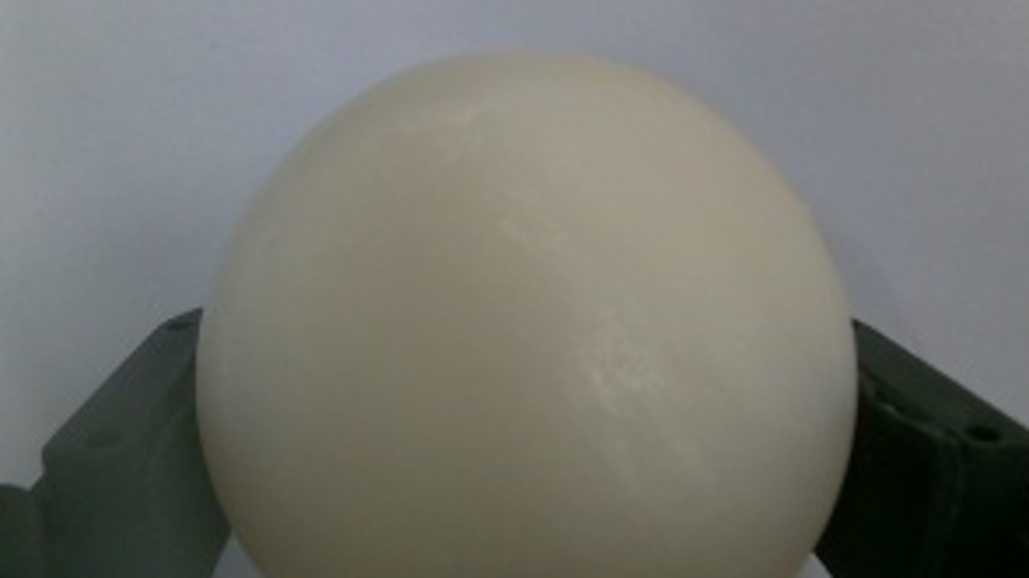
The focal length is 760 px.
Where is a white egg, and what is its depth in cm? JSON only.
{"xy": [526, 390], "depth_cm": 6.3}
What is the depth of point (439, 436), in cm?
6.4
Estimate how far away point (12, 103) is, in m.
0.118
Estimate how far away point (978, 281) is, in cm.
11.3
